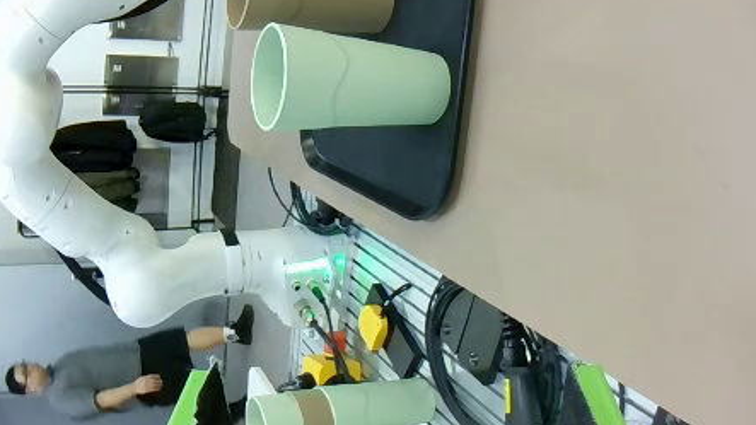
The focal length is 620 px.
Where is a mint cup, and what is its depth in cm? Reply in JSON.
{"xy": [318, 79], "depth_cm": 46.0}
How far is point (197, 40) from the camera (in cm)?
422.5
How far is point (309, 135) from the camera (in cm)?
80.6
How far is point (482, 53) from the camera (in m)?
0.50
